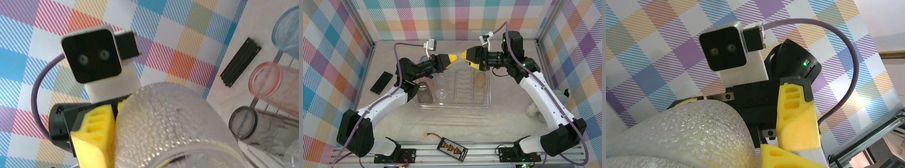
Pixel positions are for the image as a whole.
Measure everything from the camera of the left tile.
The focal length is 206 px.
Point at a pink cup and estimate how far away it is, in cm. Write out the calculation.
Position in the image: (292, 89)
Opposite edges: (280, 109), (293, 68)
Span in pixels = √((293 − 280)² + (109 − 68)²) = 43 px
True span ≈ 6.8 cm
Depth = focal length × true span / span in pixels = 206 × 6.8 / 43 = 32.6 cm
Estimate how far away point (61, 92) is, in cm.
67.1
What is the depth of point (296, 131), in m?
0.366
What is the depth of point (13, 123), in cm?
65.2
